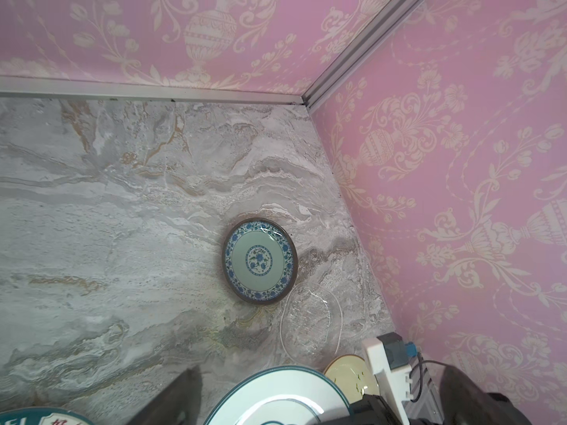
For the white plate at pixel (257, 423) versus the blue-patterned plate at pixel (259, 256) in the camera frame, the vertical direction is down.
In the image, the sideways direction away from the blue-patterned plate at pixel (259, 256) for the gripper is right.
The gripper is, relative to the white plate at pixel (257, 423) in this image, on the right.
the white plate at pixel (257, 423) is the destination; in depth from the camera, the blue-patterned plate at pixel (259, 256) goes closer
